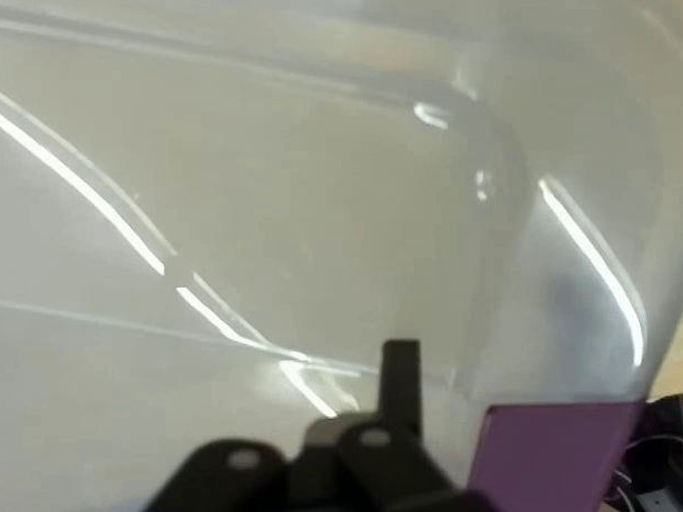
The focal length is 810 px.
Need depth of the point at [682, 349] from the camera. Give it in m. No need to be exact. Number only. 0.35
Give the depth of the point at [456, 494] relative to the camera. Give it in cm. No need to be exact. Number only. 10
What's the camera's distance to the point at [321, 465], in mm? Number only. 121
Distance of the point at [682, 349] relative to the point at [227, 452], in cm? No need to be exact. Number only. 29
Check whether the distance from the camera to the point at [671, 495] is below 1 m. No
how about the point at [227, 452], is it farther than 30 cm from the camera No
